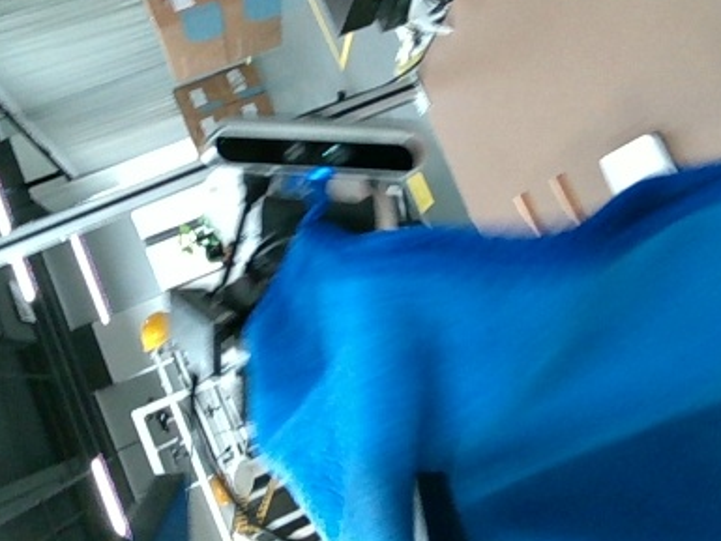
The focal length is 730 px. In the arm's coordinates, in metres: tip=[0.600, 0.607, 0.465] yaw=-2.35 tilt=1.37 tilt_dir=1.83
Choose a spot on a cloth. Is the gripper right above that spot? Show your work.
Cloth: at (579, 371)
Spot straight below the gripper: (339, 489)
Gap right in the picture: about -0.001 m
Gap up in the picture: about 0.016 m
Picture right, in the arm's axes = (cos(yaw), sin(yaw)) = (cos(-2.35), sin(-2.35)) = (-0.703, -0.711)
Picture up, in the arm's axes = (-sin(yaw), cos(yaw)) = (0.711, -0.703)
Move = gap right * picture right + gap up * picture up = -0.001 * (-0.703, -0.711) + 0.016 * (0.711, -0.703) = (0.012, -0.011) m
New position = tip + move = (0.600, 0.607) + (0.012, -0.011) = (0.612, 0.596) m
Distance to move = sqrt(0.012^2 + (-0.011)^2) = 0.016 m
Lined up (within 0.02 m)? 0.016 < 0.02, so yes
